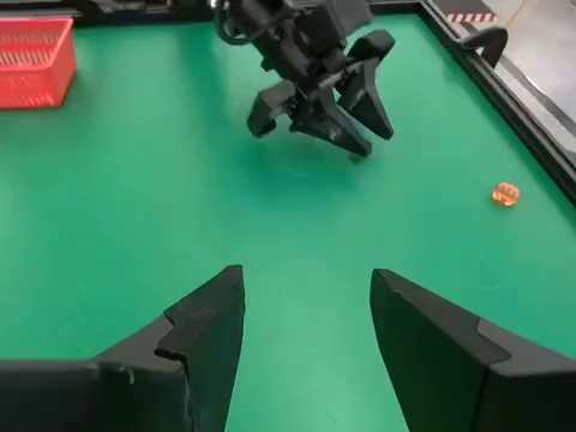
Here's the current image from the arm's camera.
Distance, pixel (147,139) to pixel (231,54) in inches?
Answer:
Straight-line distance, pixel (147,139) to pixel (231,54): 8.1 inches.
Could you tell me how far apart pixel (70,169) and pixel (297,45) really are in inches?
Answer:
Straight-line distance, pixel (70,169) to pixel (297,45): 10.2 inches.
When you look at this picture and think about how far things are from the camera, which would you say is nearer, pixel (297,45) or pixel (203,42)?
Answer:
Measured from the camera, the closer of pixel (297,45) and pixel (203,42) is pixel (297,45).
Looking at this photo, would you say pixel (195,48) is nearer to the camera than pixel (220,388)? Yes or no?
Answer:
no
